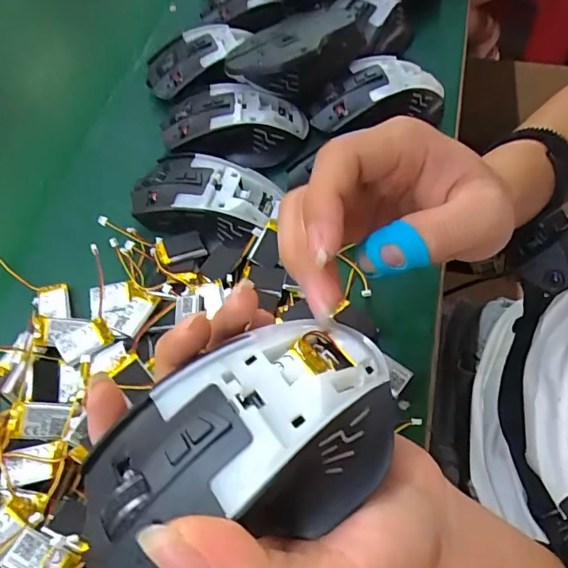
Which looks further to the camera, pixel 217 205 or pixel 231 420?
pixel 217 205

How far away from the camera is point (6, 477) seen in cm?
26.9

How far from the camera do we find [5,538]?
254 mm

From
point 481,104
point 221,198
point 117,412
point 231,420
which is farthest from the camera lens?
point 481,104

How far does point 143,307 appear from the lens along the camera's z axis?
322mm

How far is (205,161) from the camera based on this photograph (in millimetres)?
363

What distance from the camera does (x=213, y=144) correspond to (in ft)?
1.234

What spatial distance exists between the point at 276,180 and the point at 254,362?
0.768ft

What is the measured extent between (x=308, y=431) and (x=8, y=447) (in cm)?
21.0

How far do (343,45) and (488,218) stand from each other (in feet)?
0.850

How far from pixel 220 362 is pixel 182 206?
0.193 metres

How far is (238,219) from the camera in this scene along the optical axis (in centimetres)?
34.4

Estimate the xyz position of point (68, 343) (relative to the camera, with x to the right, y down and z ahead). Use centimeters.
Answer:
(-13.6, 3.8, 31.2)

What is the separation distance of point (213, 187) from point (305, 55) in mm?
123

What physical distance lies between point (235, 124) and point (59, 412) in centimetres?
23.5

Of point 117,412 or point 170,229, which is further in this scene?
point 170,229

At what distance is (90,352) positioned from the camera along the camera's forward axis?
0.314 meters

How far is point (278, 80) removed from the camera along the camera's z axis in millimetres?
384

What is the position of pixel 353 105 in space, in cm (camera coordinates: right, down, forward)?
(5.5, -14.0, 39.0)

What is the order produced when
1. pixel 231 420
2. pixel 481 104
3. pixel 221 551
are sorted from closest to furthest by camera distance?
pixel 221 551 < pixel 231 420 < pixel 481 104

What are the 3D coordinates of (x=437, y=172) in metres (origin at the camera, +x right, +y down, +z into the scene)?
(0.066, -0.048, 0.213)

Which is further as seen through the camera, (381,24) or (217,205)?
(381,24)

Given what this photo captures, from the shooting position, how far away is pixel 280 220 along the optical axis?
0.231 m
